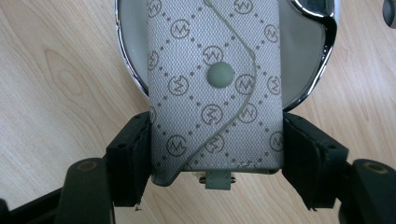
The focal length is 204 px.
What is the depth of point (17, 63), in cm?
16.5
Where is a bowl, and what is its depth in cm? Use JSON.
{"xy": [305, 60], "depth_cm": 12.4}
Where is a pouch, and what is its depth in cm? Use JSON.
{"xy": [214, 89], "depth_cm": 8.1}
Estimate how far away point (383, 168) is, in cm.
6.2
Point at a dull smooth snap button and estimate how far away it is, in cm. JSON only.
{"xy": [220, 74], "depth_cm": 8.0}
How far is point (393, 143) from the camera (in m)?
0.292
